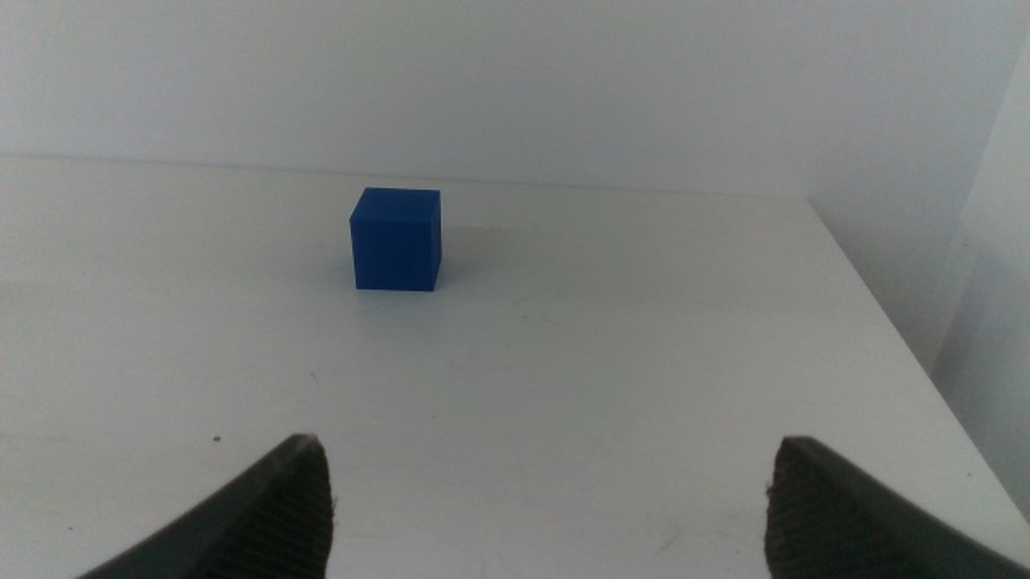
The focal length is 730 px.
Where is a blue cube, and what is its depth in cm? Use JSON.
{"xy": [395, 217], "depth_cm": 44.8}
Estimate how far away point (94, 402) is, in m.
0.36
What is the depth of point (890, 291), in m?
0.67
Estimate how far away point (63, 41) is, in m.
0.62
